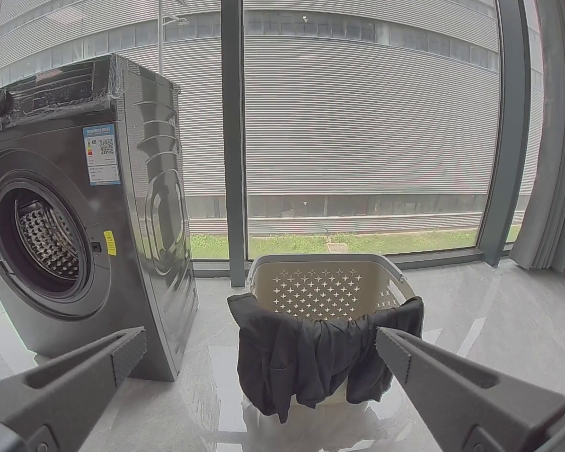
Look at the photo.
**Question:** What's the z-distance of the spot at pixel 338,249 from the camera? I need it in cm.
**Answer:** About 125.0 centimeters from the camera.

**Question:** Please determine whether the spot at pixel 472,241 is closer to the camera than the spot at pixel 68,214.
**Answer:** No

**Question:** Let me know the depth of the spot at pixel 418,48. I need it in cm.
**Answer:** Looks like 90.0 centimeters.

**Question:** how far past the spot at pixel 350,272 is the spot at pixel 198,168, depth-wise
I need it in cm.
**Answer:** 30.5 centimeters more distance.

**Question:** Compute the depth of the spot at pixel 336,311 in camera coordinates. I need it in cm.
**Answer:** 75.3 centimeters.

